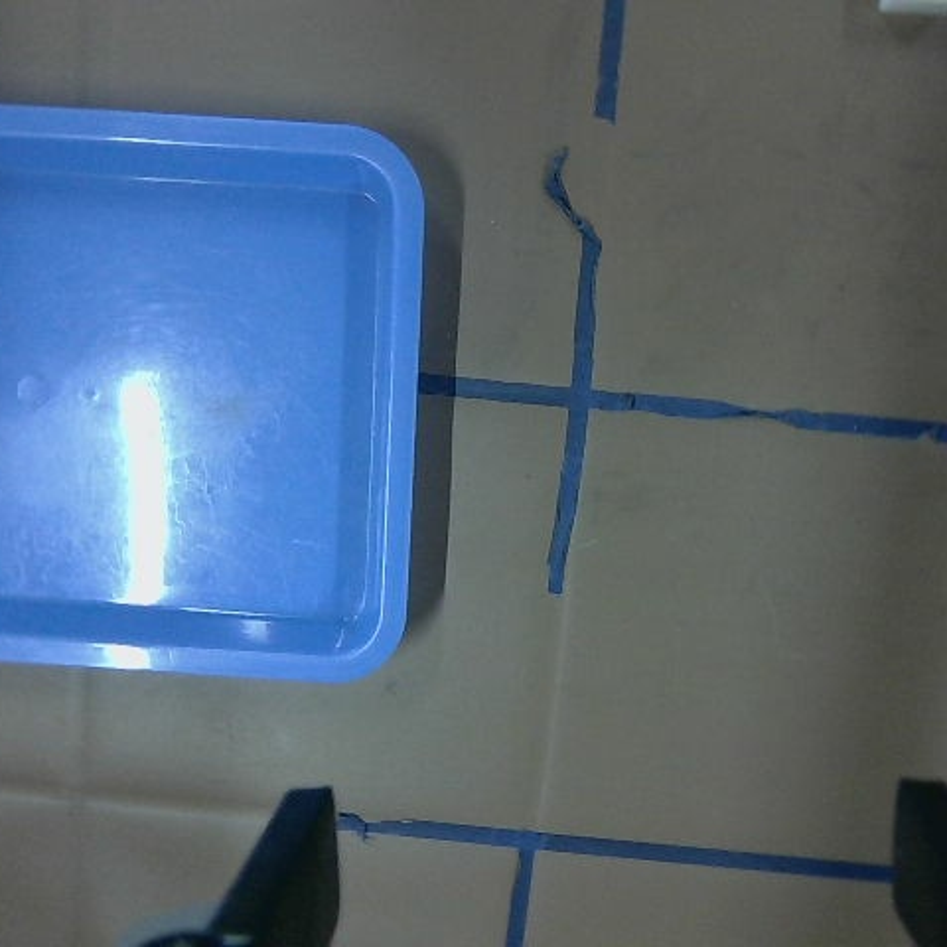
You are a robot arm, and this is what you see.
How far is it, along the gripper's heading, from the fingertips to the blue tray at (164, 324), in centimetres? A rough figure will do.
31
Tell me the horizontal and vertical moves to align the end effector with the blue tray. [centimetres] A rough figure will do. Positive means right and down.
[-20, -10]
